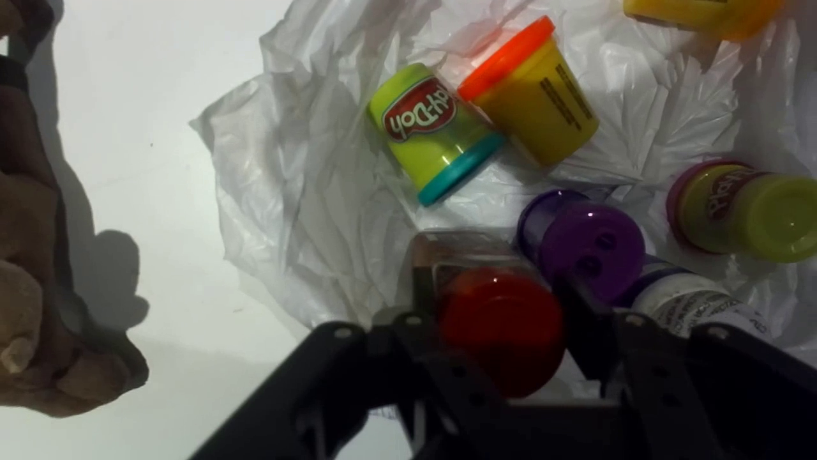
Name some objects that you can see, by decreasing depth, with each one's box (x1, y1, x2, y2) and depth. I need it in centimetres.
- brown figurine: [0, 0, 130, 417]; 22.7 cm
- yellow Play-Doh can: [666, 160, 817, 263]; 21.9 cm
- yellow Play-Doh can: [368, 63, 505, 206]; 20.8 cm
- yellow Play-Doh can: [458, 17, 599, 167]; 20.4 cm
- purple lidded container: [516, 190, 645, 303]; 20.2 cm
- white labeled bottle: [627, 256, 771, 341]; 18.7 cm
- white plastic bag: [193, 0, 817, 364]; 16.8 cm

